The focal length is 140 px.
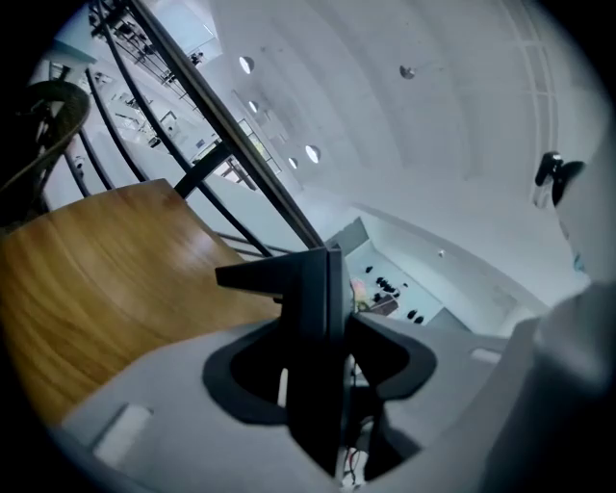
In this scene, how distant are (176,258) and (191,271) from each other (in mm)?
58

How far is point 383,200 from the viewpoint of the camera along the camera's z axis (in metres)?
3.184

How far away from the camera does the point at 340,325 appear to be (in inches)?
3.38

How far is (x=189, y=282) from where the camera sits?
0.338 meters

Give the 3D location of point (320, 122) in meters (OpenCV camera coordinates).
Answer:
(0.303, -4.234, 4.078)

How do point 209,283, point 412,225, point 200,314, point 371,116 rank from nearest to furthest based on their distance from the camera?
point 200,314 < point 209,283 < point 412,225 < point 371,116

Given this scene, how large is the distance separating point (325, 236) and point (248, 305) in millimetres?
4330

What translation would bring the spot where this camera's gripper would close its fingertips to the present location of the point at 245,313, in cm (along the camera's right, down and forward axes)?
(-25.6, 19.9, 38.1)

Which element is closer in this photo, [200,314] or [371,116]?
[200,314]

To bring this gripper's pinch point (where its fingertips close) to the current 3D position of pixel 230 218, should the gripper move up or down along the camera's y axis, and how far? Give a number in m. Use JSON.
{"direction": "up", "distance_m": 0.198}

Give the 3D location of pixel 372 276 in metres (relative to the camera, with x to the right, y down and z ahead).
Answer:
(2.160, 1.079, 4.881)

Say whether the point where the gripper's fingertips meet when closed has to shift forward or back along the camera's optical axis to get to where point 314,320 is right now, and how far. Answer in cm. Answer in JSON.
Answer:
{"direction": "back", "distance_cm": 2.3}

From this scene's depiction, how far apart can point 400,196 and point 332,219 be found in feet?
7.345

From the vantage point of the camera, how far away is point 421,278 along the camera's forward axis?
12.699 ft

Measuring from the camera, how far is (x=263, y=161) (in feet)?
2.038

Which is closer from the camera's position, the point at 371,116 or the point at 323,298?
the point at 323,298

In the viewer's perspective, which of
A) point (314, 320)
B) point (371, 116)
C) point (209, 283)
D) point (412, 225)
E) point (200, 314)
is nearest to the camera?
point (314, 320)

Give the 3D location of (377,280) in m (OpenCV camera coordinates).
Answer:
(2.252, 1.175, 4.670)

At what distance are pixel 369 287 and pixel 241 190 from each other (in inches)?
182.54

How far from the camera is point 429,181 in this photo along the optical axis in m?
2.554

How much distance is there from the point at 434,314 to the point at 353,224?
12.310 ft

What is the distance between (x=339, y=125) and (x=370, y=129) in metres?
1.066

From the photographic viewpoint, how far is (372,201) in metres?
3.421

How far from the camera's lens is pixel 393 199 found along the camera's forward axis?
300.5cm

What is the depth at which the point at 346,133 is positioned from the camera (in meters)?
3.913

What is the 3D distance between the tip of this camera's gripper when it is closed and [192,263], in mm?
489

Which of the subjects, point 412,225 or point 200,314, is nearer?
point 200,314
